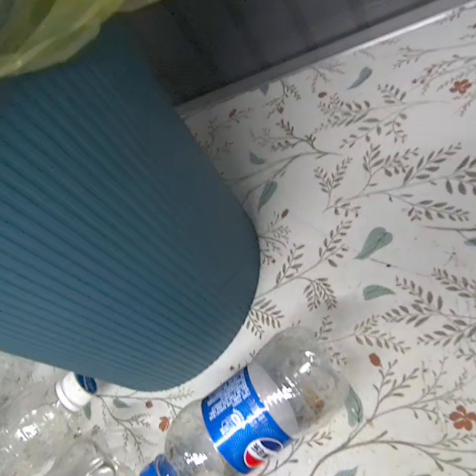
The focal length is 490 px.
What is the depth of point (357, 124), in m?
0.438
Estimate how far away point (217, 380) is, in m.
0.401
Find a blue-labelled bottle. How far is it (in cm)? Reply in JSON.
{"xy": [288, 391], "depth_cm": 30.3}
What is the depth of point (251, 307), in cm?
41.5
